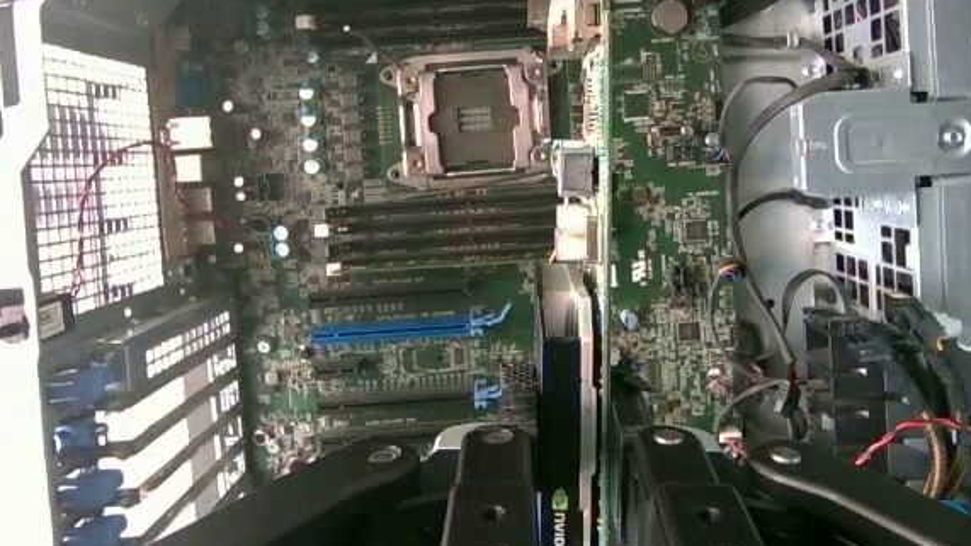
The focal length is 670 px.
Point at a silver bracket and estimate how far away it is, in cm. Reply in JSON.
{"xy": [861, 143], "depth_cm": 30.7}
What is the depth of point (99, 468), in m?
0.269
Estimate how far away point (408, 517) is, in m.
0.094
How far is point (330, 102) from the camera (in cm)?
37.8
